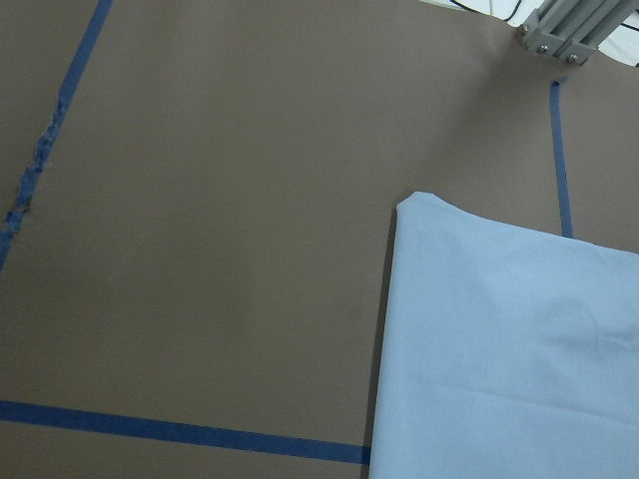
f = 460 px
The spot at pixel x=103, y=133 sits 12.6 in from the camera.
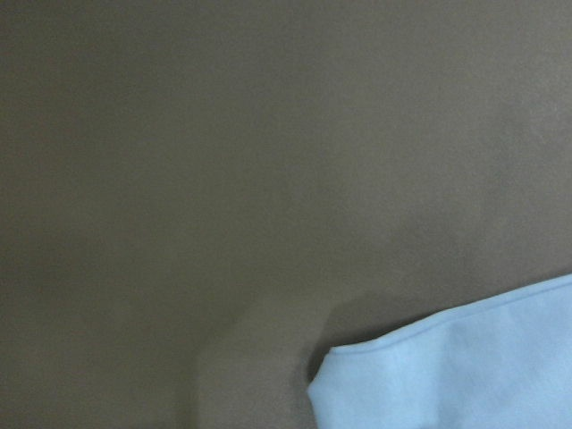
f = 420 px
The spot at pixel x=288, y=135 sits 5.8 in from the camera.
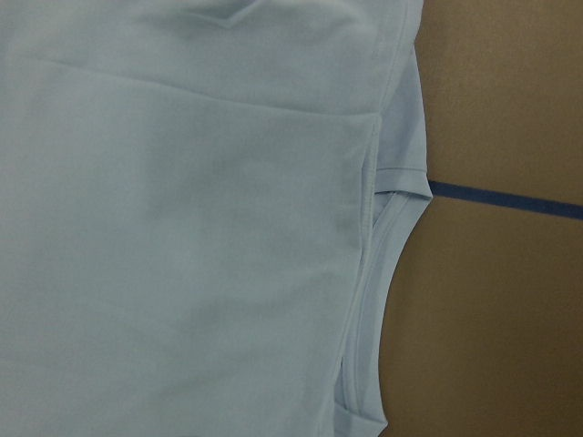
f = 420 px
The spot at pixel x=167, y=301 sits 12.8 in from the camera.
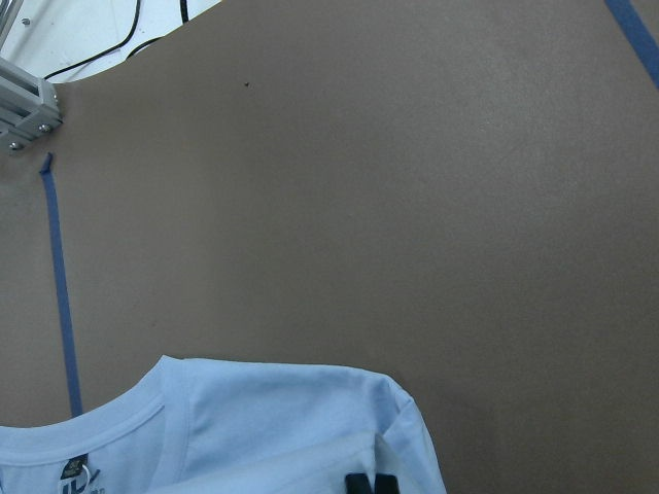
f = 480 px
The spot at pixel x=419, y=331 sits 9.9 in from the camera.
